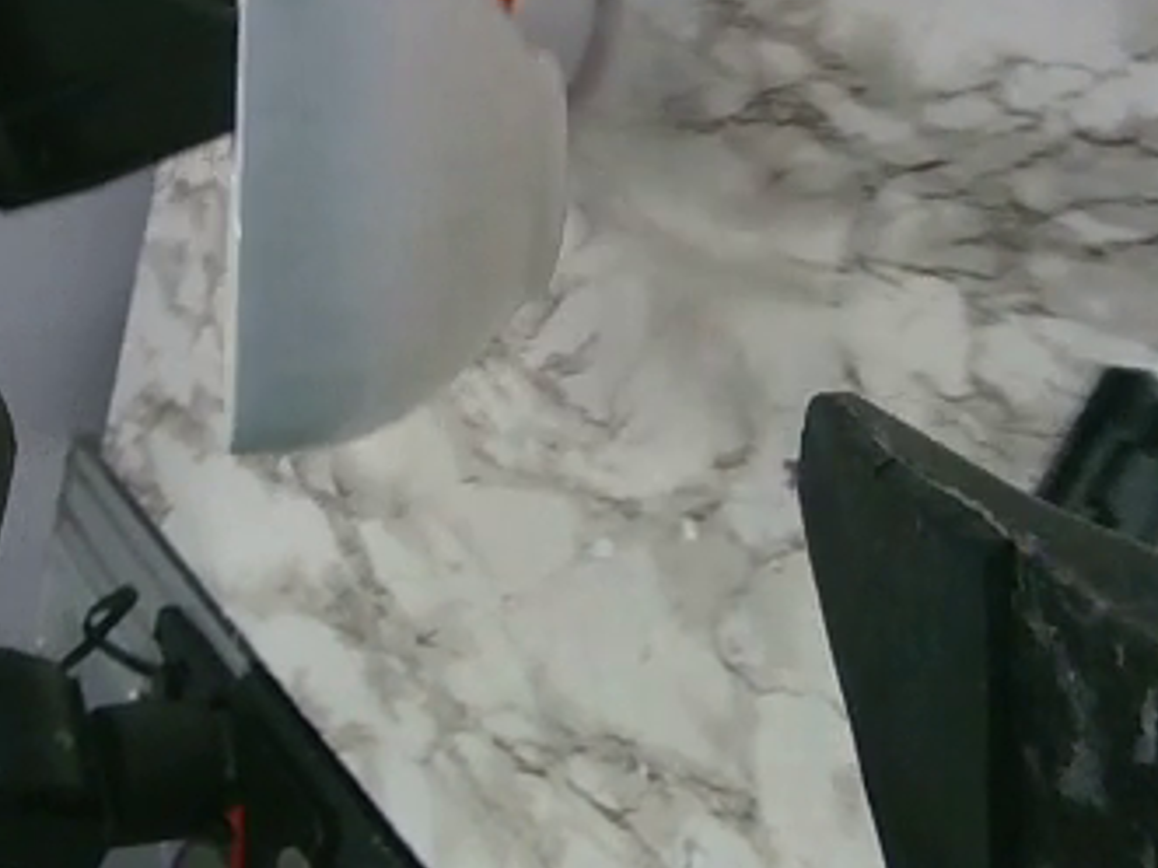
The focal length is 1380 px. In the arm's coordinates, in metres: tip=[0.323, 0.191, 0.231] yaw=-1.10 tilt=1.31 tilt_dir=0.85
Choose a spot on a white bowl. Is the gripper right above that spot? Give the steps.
White bowl: at (397, 169)
Where the gripper would land: (1113, 466)
Error right in the picture ≈ -0.067 m
Error up in the picture ≈ 0.053 m
Picture right, in the arm's axes = (cos(yaw), sin(yaw)) = (cos(-1.10), sin(-1.10)) = (0.454, -0.891)
Picture up, in the arm's axes = (-sin(yaw), cos(yaw)) = (0.891, 0.454)
Move = error right × picture right + error up × picture up = -0.067 × (0.454, -0.891) + 0.053 × (0.891, 0.454) = (0.017, 0.084) m
Target = tip + move = (0.323, 0.191) + (0.017, 0.084) = (0.340, 0.275) m
Length of the move = √(0.017² + 0.084²) = 0.086 m
Lined up (within 0.02 m)? 0.086 ≥ 0.02, so no
